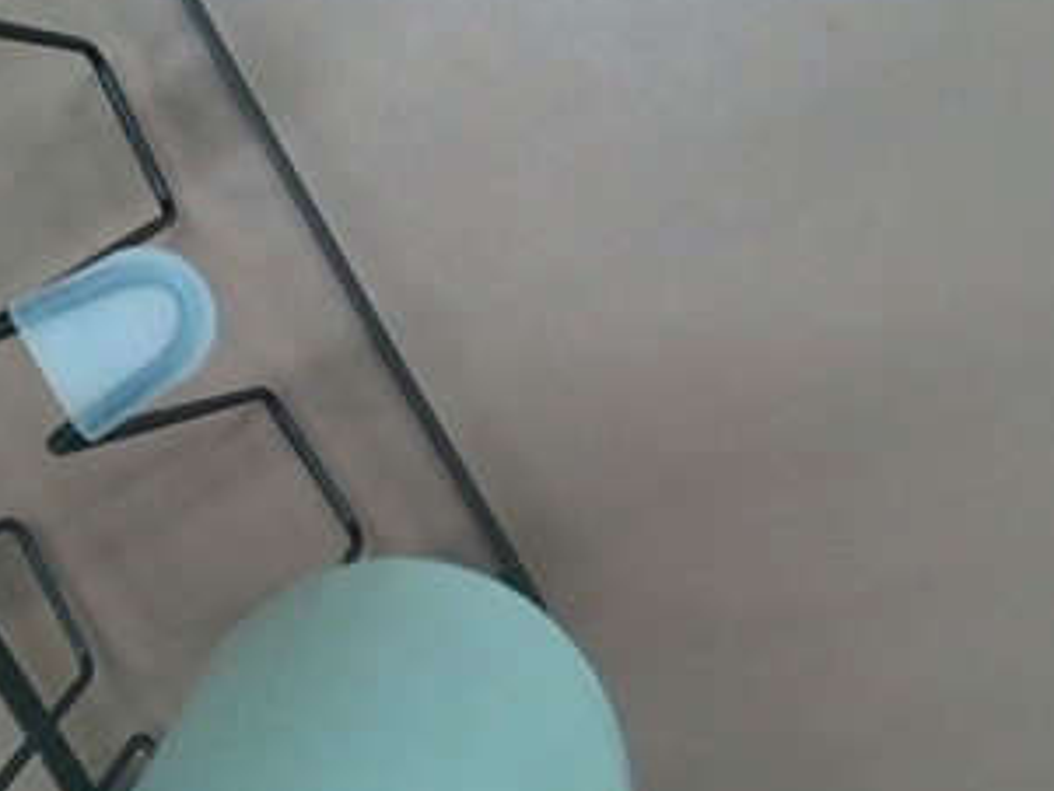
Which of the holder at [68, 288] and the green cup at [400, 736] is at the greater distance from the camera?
the holder
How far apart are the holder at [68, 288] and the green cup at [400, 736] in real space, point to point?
74 millimeters
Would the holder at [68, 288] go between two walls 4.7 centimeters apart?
yep
